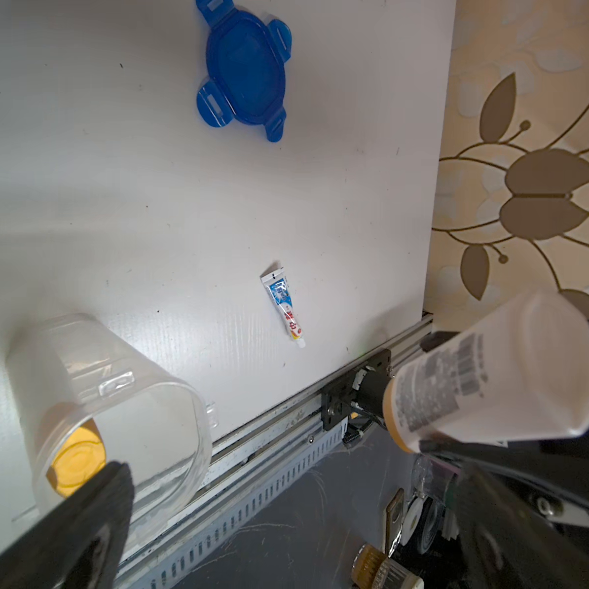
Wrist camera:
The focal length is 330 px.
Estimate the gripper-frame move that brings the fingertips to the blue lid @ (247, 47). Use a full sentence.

The TCP reaches the blue lid @ (247, 47) after a tool-frame translation of 4.1cm to the left, 13.8cm up and 29.6cm forward.

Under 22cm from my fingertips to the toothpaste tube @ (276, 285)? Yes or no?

No

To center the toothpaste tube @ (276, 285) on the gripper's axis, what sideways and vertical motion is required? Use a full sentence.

To line the gripper up with the toothpaste tube @ (276, 285) in its own frame, it should move 1.9cm to the left and 7.8cm down.

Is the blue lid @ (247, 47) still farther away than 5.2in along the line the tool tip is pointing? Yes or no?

Yes

